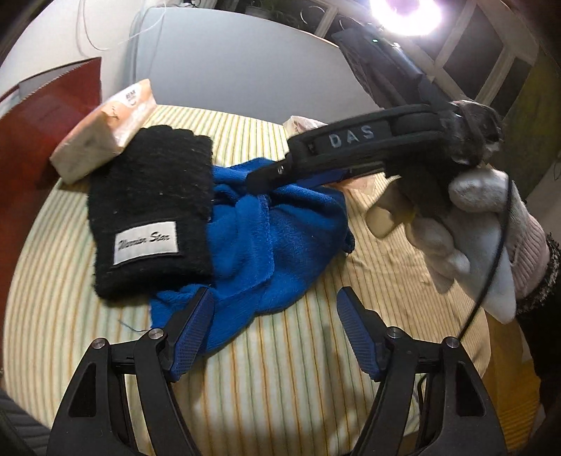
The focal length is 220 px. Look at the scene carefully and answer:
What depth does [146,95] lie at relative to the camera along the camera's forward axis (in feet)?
0.520

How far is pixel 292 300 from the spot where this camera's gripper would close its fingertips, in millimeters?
21

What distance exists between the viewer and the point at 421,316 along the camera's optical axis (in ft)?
0.590

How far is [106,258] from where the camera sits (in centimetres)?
9.8

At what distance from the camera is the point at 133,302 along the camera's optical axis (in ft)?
0.358

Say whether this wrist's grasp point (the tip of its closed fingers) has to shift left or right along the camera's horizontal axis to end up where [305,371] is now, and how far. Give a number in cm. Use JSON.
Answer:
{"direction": "right", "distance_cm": 1.9}

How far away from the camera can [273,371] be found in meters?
0.114

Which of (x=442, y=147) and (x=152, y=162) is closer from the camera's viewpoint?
(x=442, y=147)

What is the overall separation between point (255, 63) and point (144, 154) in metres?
0.533

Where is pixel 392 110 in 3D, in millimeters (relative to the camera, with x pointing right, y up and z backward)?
(51, 54, -74)

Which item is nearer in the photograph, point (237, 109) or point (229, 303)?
point (229, 303)

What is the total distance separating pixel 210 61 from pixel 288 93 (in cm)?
25.2

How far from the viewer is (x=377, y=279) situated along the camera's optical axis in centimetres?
18.9

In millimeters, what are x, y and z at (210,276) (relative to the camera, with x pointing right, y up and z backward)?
(-38, -25, -119)

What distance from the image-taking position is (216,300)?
0.115m

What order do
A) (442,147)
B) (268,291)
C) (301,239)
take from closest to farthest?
1. (442,147)
2. (268,291)
3. (301,239)

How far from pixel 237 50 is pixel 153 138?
1.654 feet

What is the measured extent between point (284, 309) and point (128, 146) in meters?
0.181

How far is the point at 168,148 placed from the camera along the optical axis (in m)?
0.152

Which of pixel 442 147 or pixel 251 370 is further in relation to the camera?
pixel 251 370

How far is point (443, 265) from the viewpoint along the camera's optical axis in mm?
110

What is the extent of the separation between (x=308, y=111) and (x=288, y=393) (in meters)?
0.708

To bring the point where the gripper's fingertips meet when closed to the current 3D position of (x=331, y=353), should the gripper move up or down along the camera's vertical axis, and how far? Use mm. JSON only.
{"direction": "down", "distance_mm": 50}

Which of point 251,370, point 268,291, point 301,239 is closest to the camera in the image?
point 251,370

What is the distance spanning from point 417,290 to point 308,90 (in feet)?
2.010

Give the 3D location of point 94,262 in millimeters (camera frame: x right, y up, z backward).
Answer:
(-127, -20, -111)

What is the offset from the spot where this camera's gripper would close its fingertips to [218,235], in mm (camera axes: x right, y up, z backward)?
(-38, 33, -9)
